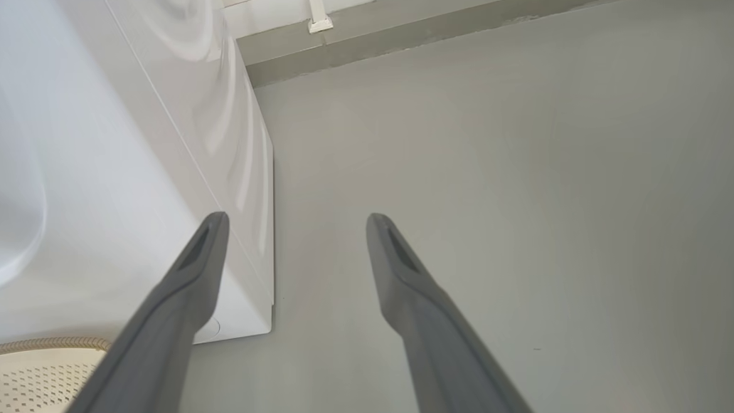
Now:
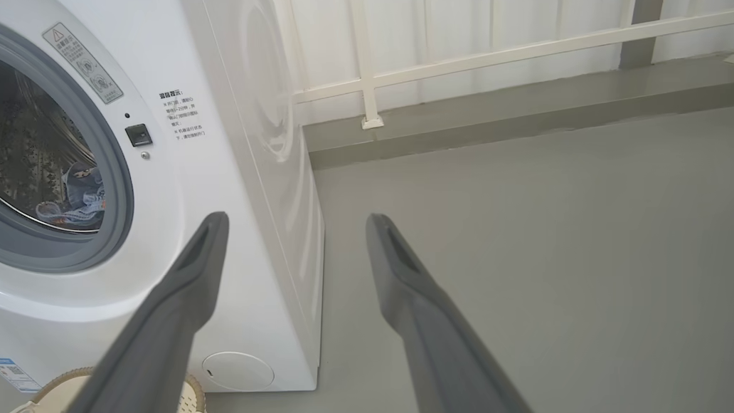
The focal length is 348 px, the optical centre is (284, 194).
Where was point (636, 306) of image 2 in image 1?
[612, 201]
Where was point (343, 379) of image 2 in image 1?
[301, 316]
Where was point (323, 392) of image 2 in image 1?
[280, 334]
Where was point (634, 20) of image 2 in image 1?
out of view
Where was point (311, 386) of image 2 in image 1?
[265, 329]
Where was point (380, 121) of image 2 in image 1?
[328, 22]
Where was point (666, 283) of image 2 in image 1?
[642, 173]
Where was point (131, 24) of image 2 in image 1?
out of view
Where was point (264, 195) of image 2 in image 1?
[157, 99]
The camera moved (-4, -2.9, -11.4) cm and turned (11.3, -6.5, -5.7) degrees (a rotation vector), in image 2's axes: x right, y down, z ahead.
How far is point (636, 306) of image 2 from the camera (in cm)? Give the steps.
Match in image 1: (612, 201)
Lens distortion: too large to triangulate
Depth by eye: about 54.4 cm
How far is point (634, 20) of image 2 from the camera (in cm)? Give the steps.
Match in image 1: out of view, so can't triangulate
Depth by eye: about 101.5 cm
